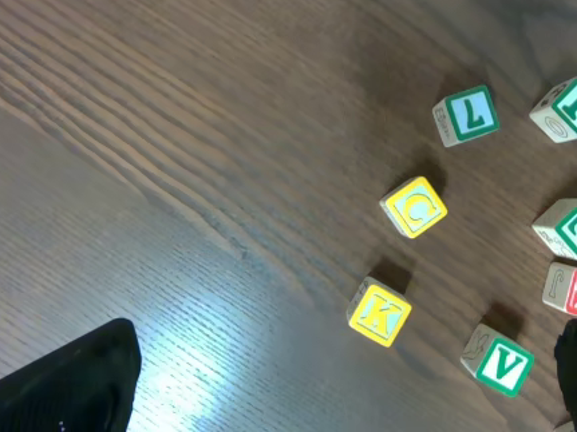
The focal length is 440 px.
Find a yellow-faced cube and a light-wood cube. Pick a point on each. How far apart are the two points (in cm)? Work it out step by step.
Yellow-faced cube: at (414, 206), depth ≈ 27.5 cm
Light-wood cube: at (572, 109), depth ≈ 28.5 cm
Difference across the image ≈ 12.4 cm
Depth difference = 28.5 − 27.5 = 1.0 cm
Distance = √(difference across the image² + depth difference²) = √(12.4² + 1.0²) = 12.4 cm
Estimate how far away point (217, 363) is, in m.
0.29
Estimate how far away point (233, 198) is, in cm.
29.7
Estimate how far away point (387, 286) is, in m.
0.30
